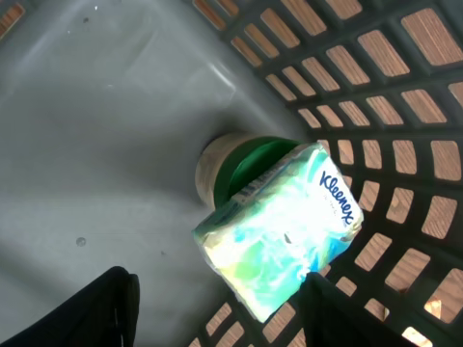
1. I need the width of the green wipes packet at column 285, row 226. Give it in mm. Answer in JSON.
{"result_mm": 72}
